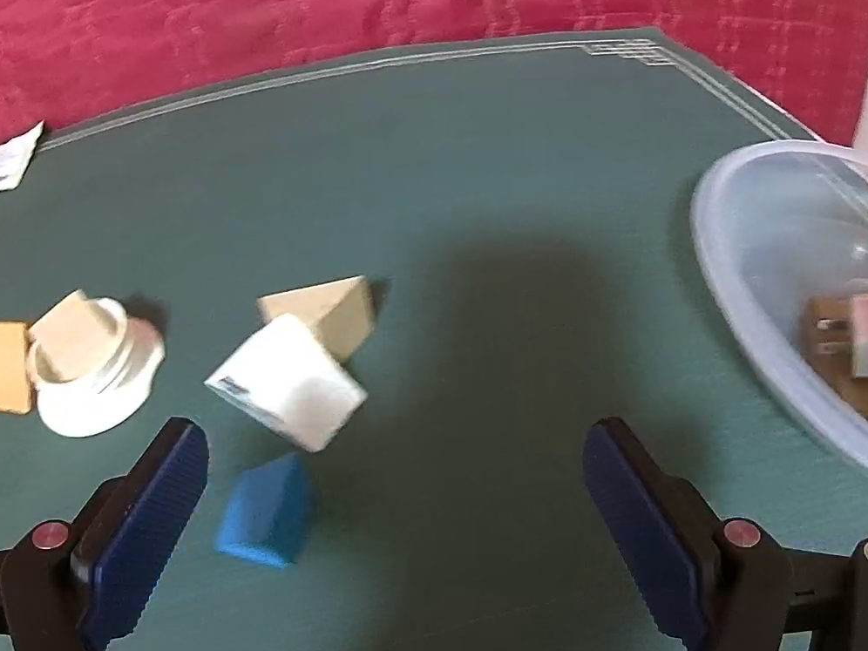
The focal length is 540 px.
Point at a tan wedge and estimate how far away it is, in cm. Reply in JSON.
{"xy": [331, 312], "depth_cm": 18.9}
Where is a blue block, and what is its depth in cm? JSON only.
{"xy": [266, 512], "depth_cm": 13.9}
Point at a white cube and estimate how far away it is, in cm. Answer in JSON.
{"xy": [292, 382], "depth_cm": 18.0}
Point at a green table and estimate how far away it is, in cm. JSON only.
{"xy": [484, 203], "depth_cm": 27.8}
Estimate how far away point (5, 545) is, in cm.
14.8
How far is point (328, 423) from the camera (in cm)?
18.3
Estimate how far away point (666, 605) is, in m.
0.067
